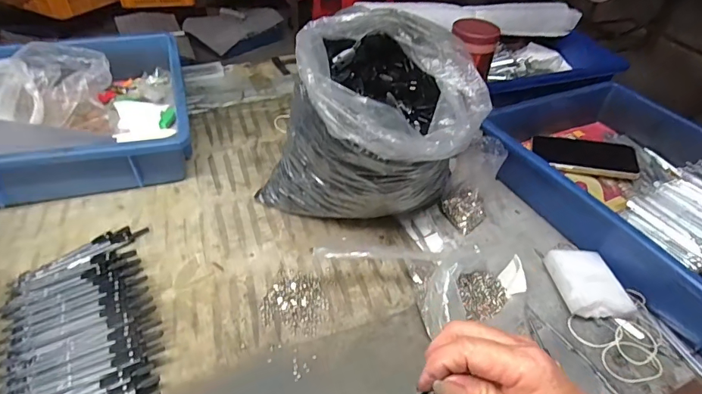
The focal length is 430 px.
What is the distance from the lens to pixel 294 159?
1.533 ft

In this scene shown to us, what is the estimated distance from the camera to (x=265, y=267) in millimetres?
472

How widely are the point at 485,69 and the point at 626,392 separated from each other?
0.39 meters

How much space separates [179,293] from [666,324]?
50.4 centimetres

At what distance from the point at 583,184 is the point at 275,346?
0.47 metres

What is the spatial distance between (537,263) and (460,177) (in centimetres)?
13.7

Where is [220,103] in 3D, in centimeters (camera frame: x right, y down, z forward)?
(-21.1, -15.1, 70.4)

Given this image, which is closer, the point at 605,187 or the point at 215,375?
the point at 215,375

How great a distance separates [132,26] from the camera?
1.94m

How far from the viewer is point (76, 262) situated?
1.489 ft

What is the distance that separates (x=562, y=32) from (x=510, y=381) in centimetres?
75.2

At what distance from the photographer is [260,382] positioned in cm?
37.7

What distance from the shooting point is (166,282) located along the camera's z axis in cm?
45.1

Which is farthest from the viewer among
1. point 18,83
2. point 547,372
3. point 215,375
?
point 18,83

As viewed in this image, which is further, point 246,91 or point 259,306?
point 246,91

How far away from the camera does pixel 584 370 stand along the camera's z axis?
391 millimetres

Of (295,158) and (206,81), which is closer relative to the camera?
(295,158)

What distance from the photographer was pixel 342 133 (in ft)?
1.23

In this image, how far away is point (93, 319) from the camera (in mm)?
389

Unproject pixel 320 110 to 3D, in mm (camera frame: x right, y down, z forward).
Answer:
(-26, -77, 380)

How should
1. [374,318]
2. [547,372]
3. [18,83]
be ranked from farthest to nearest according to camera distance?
[18,83], [374,318], [547,372]

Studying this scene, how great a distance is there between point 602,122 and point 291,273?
0.57 meters

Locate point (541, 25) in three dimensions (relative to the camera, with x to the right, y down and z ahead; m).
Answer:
(0.366, -0.329, 0.812)
